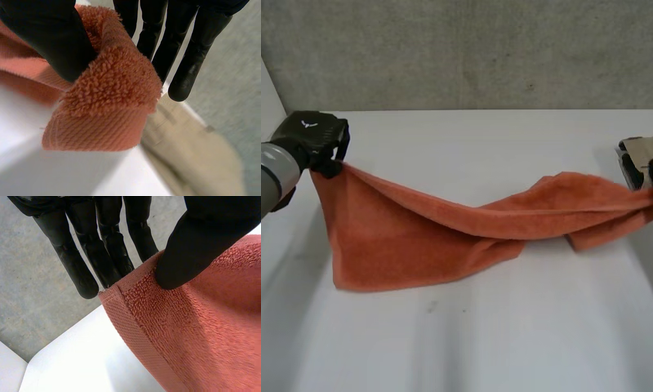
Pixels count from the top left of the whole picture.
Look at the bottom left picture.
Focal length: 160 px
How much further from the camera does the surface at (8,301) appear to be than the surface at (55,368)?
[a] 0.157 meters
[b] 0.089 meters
b
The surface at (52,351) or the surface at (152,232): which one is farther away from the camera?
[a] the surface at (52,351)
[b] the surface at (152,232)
b
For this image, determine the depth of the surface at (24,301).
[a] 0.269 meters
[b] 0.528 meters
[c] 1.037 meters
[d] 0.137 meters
b
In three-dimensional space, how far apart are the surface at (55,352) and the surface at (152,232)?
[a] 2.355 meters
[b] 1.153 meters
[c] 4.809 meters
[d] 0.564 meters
d
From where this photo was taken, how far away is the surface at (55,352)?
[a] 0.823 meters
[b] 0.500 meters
b
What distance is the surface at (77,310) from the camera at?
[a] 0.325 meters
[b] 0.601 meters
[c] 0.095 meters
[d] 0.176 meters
b
